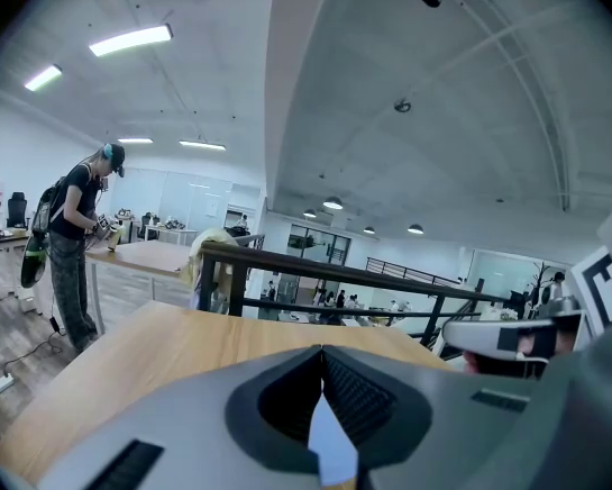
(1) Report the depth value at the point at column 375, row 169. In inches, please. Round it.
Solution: 153
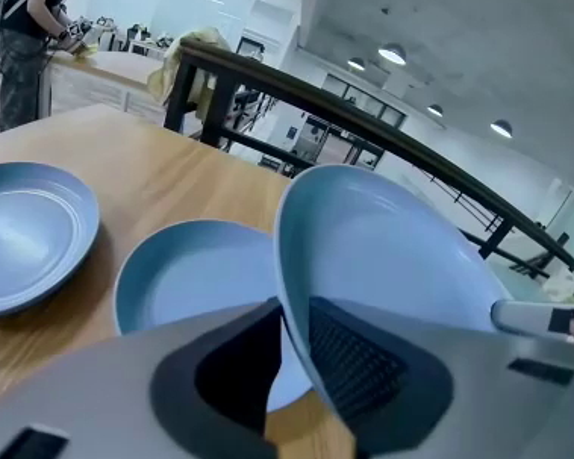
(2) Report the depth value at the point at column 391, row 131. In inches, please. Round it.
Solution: 25
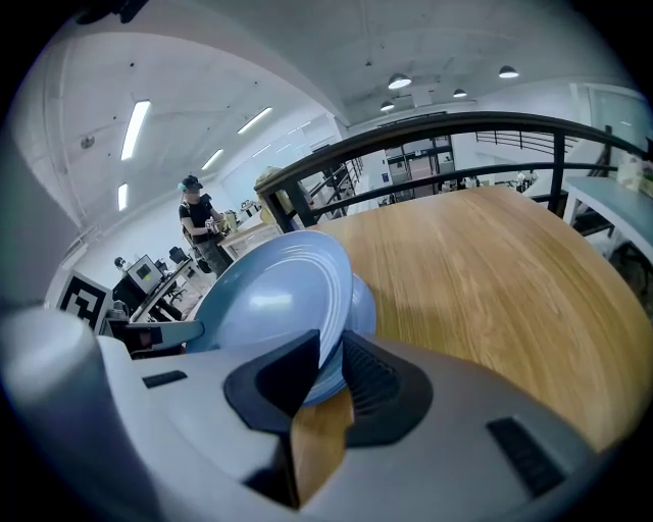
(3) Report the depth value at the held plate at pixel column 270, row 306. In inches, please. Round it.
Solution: 7
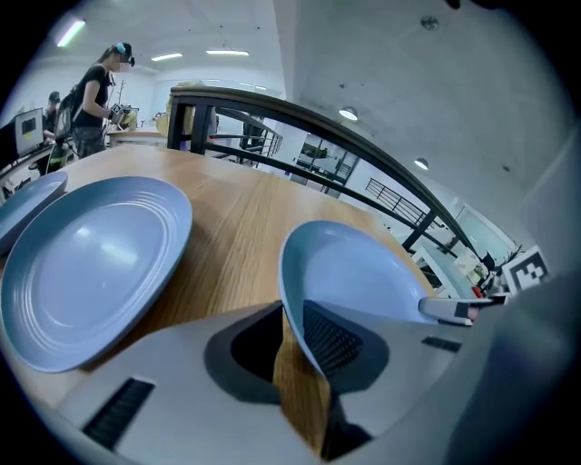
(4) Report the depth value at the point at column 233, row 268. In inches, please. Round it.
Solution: 5
